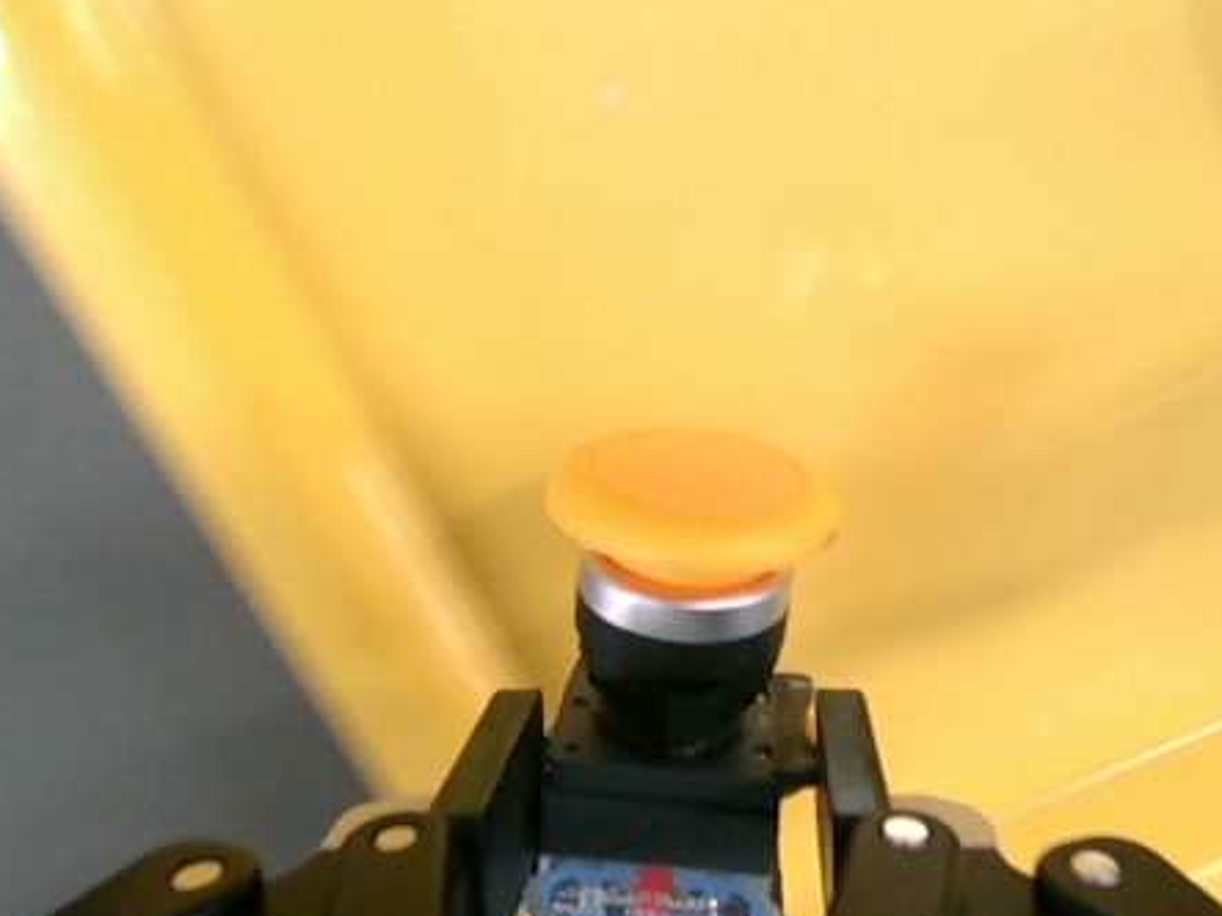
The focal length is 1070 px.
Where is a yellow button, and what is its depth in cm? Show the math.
Pixel: (696, 509)
Opposite edges: (547, 509), (837, 509)
Apparent size = 837 − 547 = 290 px
Actual size ≈ 3.9 cm
Depth = focal length × actual size ÷ apparent size = 1070 × 3.9 ÷ 290 = 14.4 cm
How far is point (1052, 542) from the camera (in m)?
0.25
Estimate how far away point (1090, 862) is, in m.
0.11
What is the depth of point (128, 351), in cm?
18.7
